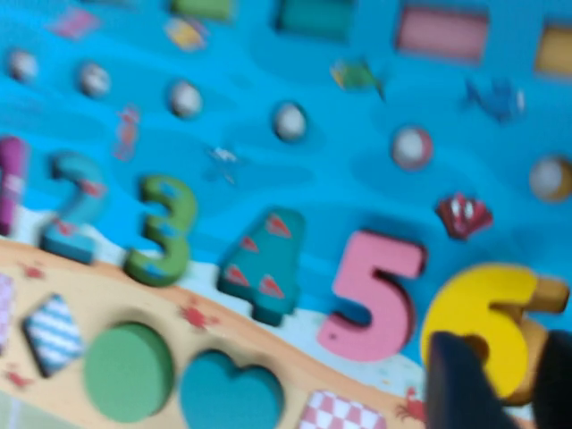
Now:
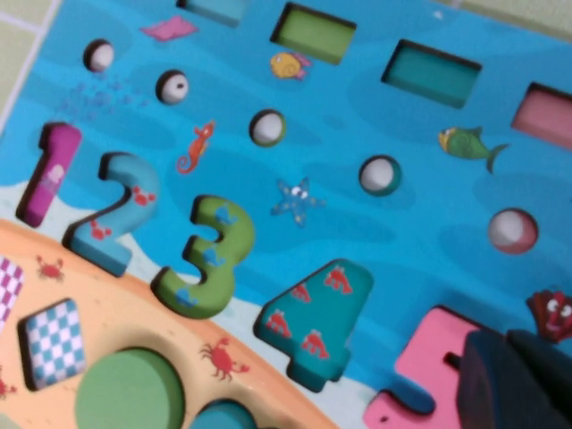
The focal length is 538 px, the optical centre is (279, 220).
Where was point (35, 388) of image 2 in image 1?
[47, 375]
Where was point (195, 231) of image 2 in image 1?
[145, 209]
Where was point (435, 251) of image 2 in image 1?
[352, 181]
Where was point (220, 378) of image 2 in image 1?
[197, 333]
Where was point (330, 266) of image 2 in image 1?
[269, 217]
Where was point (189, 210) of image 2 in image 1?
[135, 192]
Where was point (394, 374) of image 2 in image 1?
[336, 297]
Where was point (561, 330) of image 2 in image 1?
[467, 226]
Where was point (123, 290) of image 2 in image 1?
[98, 275]
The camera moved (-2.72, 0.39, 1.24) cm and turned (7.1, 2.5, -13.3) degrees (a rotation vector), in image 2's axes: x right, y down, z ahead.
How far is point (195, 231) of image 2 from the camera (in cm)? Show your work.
In image 1: (145, 209)
Lens distortion: small
Corrected for the turn = (145, 209) rotated by (-7.1, -2.5, 13.3) degrees = (118, 242)
Shift in x = 118 - 195 = -77 px
Pixels from centre = 118 - 279 = -161 px
Depth = (focal length * move right - pixels from centre * move ahead) / shift = (538 * (-2.72) - (-161) * 1.24) / (-77) = (-1463.36 - (-199.64)) / (-77) = -1263.72 / (-77) = 16.4 cm
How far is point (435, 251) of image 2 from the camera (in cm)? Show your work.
In image 1: (352, 181)
Lens distortion: small
Corrected for the turn = (352, 181) rotated by (-7.1, -2.5, 13.3) degrees = (328, 262)
Shift in x = 328 - 435 = -107 px
Pixels from centre = 328 - 279 = 49 px
Depth = (focal length * move right - pixels from centre * move ahead) / shift = (538 * (-2.72) - 49 * 1.24) / (-107) = (-1463.36 - 60.76) / (-107) = -1524.12 / (-107) = 14.2 cm
